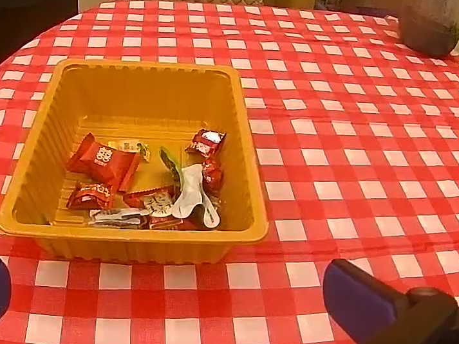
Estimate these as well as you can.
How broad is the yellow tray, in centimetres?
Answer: About 21.4 cm.
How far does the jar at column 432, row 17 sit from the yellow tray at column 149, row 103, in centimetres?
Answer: About 55.5 cm.
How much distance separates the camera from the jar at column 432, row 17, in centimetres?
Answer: About 74.6 cm.
